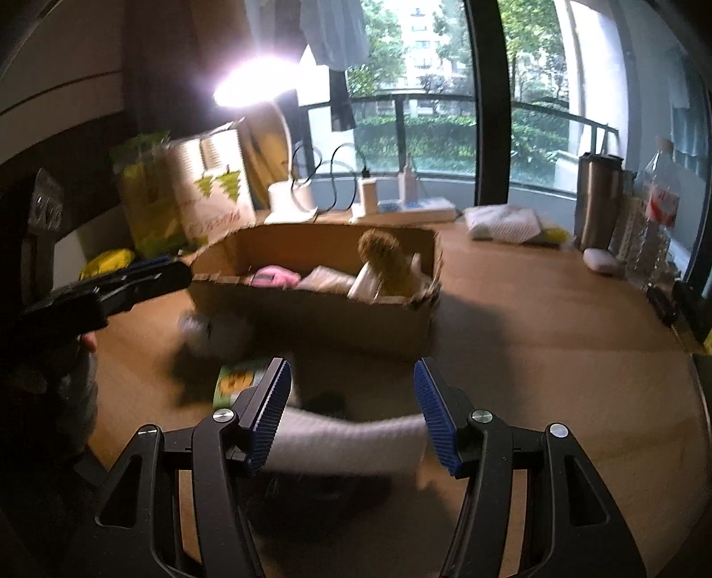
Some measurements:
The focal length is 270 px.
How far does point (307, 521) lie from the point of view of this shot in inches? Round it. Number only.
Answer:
5
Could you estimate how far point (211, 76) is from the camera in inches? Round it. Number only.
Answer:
16
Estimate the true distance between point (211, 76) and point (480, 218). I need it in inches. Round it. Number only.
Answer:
24
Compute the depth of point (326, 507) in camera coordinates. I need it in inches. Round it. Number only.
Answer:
5
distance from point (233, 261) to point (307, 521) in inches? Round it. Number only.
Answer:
13
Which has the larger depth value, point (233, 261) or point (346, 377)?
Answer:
point (233, 261)
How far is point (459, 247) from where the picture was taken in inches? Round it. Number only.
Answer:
15
